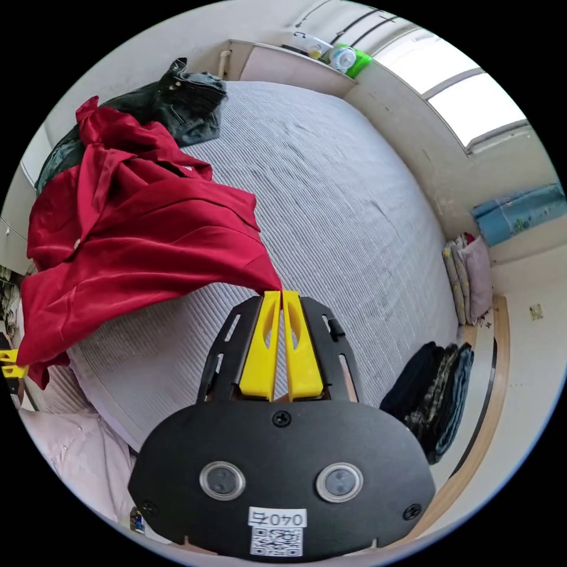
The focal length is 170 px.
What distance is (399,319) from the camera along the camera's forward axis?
0.517 m

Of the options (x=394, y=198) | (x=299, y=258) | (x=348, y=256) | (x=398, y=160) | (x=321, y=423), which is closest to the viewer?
(x=321, y=423)

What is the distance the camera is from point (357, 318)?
0.428 m

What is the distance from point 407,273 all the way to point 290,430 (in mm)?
764

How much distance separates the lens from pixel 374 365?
1.423 feet

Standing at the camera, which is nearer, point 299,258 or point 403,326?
point 299,258

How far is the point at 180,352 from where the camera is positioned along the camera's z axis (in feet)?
0.811

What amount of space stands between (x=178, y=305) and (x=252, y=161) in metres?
0.403

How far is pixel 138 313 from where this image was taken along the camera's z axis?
0.725 ft

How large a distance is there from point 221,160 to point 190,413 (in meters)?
0.488

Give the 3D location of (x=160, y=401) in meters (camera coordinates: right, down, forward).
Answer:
(-0.231, 0.210, 0.215)

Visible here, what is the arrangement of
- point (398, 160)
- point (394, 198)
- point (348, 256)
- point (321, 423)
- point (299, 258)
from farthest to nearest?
1. point (398, 160)
2. point (394, 198)
3. point (348, 256)
4. point (299, 258)
5. point (321, 423)

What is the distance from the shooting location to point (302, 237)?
0.390 meters

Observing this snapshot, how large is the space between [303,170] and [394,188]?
0.655 m

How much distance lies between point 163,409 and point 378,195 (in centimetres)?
98.9

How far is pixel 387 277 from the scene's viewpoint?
515 mm

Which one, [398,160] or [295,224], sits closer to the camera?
[295,224]

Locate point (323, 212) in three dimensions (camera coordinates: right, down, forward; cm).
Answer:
(11.2, -21.8, 43.5)

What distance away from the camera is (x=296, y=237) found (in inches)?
15.05

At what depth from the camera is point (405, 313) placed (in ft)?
1.775

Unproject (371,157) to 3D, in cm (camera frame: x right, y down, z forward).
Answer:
(48.0, -72.7, 67.1)

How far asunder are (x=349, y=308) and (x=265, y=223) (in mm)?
301

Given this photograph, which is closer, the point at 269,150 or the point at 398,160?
the point at 269,150
